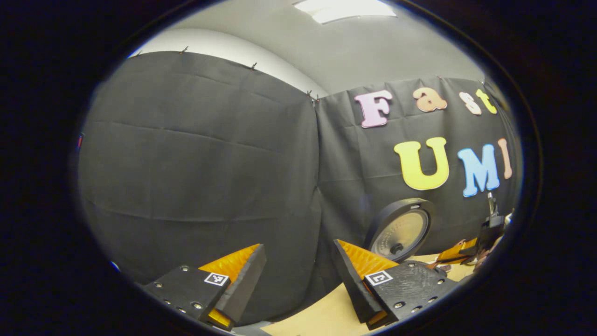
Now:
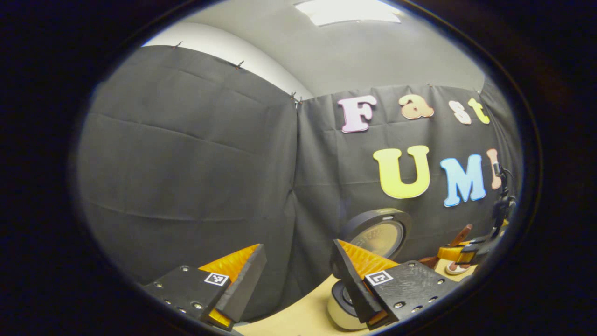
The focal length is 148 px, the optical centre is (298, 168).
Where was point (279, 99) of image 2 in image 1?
[296, 98]
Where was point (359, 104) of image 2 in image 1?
[375, 99]
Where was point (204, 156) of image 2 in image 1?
[231, 157]
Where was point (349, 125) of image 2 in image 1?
[368, 120]
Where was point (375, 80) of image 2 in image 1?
[387, 75]
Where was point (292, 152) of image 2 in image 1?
[315, 149]
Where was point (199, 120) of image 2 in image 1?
[222, 122]
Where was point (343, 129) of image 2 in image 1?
[363, 125]
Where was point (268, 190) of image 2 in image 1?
[294, 188]
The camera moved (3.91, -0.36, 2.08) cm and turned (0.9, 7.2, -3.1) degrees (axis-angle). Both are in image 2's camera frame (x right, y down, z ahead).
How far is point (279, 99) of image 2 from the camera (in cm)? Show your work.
In image 1: (296, 98)
Lens distortion: too large to triangulate
Estimated depth ~ 115.4 cm
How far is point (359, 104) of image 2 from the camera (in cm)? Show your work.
In image 1: (375, 99)
Lens distortion: too large to triangulate
Estimated depth ~ 102.9 cm
